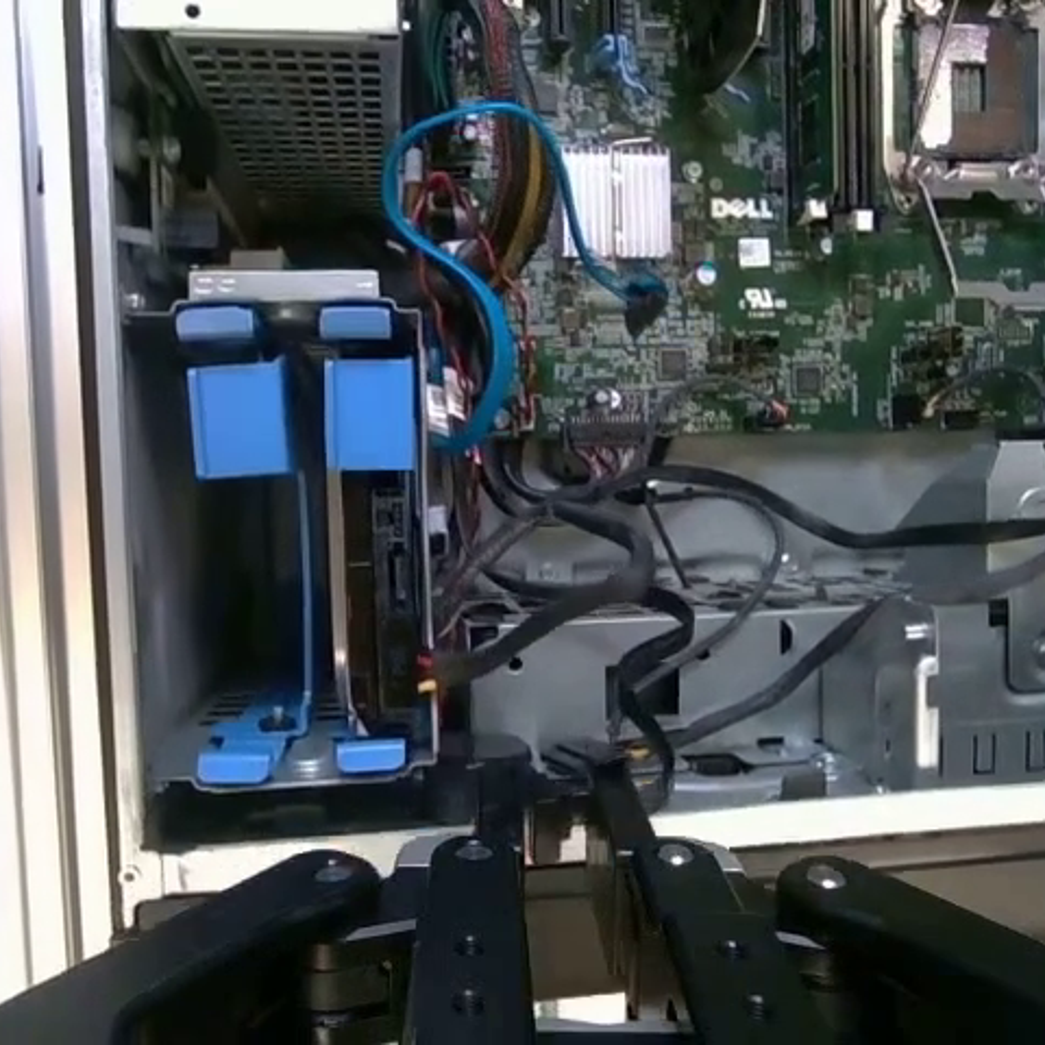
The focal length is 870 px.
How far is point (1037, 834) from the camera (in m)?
0.22
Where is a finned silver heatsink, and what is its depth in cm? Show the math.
Pixel: (615, 201)
Edges: (616, 145), (627, 260)
Size in the image = √((627 − 616)² + (260 − 145)²) = 116 px
Real size ≈ 4.5 cm
Depth = focal length × real size / size in the image = 870 × 4.5 / 116 = 33.8 cm
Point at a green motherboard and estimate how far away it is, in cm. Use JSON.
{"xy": [813, 286], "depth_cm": 36.1}
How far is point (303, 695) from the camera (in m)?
0.27
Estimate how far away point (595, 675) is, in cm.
27.5
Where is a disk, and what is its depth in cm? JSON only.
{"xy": [382, 571], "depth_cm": 21.0}
